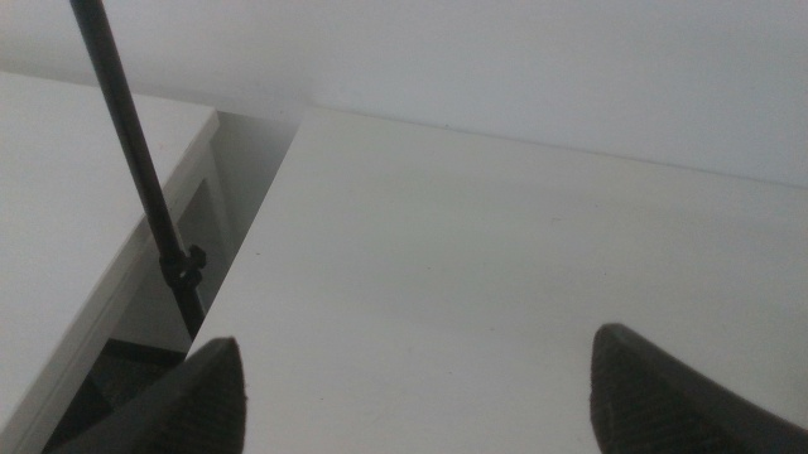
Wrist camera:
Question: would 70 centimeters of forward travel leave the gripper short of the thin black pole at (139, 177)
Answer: No.

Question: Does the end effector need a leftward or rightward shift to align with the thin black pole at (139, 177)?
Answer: left

